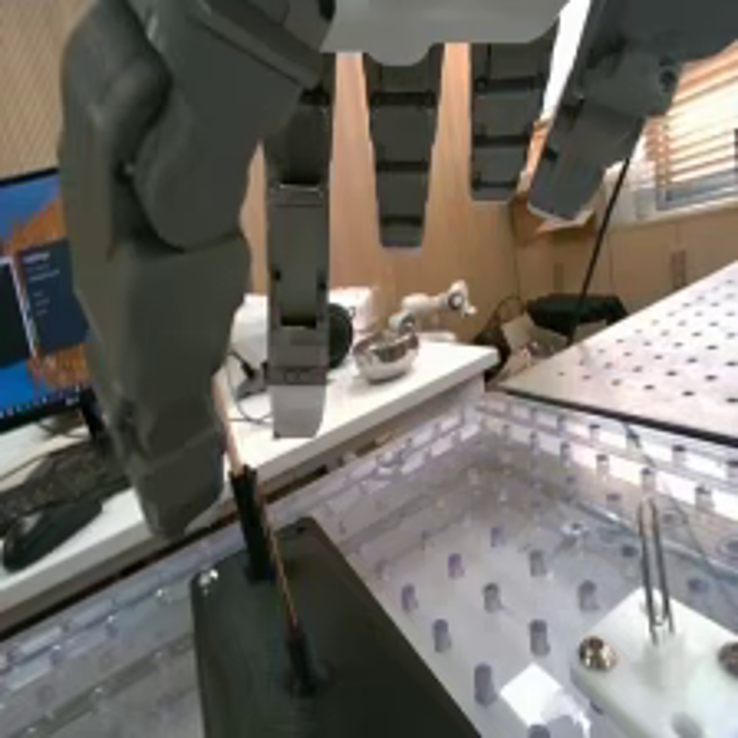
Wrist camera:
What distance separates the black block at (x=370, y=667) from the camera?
153 millimeters.
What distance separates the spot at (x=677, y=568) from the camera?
164 millimeters.
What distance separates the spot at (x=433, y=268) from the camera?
3038 millimeters.
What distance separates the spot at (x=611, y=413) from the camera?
288 millimeters.
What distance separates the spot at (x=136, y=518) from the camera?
538 millimeters.
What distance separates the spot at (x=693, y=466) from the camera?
214 millimeters.
